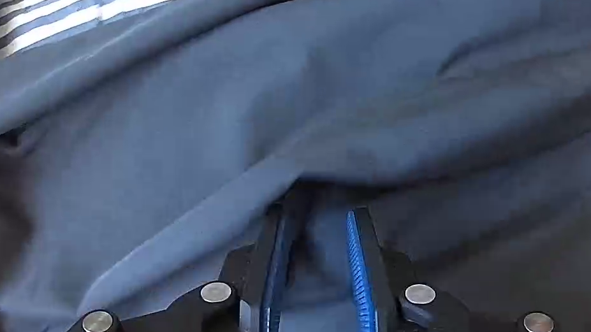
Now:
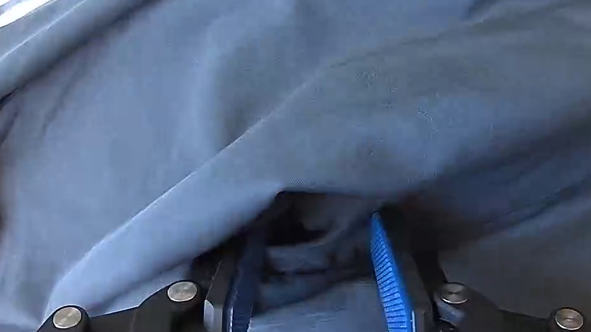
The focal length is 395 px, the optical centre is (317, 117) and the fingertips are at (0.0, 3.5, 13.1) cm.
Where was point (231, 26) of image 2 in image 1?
[248, 74]
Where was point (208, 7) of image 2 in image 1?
[228, 56]
